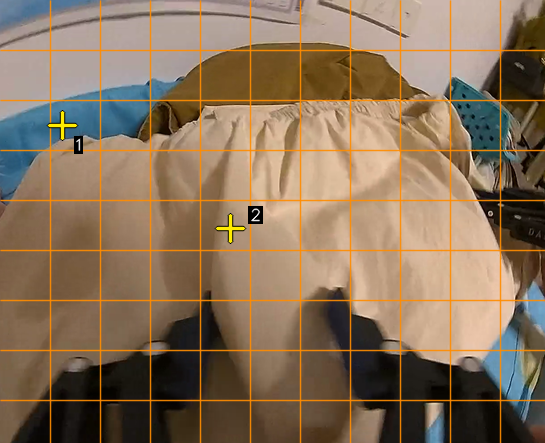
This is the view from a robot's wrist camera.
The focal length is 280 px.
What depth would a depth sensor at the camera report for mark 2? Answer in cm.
That's 12.9 cm.
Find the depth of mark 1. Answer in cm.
Approximately 23.4 cm.
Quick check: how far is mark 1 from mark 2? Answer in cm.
Approximately 27.1 cm.
